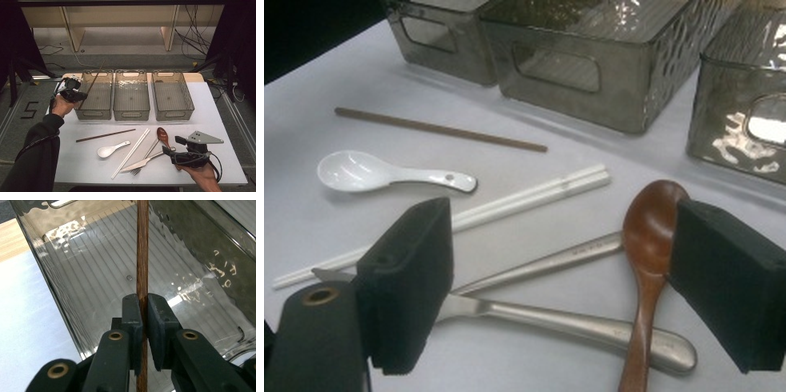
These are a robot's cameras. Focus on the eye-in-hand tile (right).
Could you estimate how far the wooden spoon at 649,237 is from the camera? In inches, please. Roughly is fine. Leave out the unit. 8
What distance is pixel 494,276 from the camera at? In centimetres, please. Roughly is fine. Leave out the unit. 21
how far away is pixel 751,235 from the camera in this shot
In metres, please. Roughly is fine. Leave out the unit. 0.08
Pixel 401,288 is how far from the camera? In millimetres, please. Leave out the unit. 67
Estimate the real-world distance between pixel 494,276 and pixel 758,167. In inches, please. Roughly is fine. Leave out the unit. 7
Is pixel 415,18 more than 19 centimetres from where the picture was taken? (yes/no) yes
